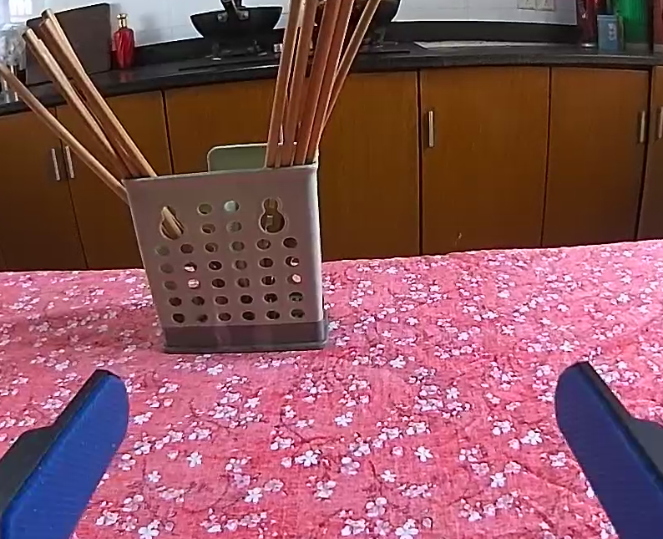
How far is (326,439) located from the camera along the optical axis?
30.0 centimetres

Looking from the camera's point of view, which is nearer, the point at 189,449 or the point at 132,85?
the point at 189,449

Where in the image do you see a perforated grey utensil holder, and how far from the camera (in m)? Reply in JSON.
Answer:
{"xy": [235, 266], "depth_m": 0.359}

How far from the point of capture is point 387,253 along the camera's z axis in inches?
65.27

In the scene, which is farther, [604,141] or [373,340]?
[604,141]

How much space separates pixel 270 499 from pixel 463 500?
10.2 centimetres

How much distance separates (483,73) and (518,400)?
131.0cm

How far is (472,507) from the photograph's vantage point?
0.243 m

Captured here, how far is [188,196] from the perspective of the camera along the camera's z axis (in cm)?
33.0

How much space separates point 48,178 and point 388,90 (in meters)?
1.149

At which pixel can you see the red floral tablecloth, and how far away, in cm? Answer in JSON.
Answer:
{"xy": [428, 433], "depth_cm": 29.8}

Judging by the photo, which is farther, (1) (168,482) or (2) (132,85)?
(2) (132,85)

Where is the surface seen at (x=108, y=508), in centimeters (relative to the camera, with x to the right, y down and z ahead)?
(-12.4, 13.5, 24.7)

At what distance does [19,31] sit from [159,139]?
3.450ft

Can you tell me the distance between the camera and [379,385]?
0.343m

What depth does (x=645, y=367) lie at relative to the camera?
0.324 meters

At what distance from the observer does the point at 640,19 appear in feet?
5.128

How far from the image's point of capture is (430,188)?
1559 mm

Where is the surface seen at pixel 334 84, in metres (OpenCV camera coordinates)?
(0.001, -0.107, 0.287)
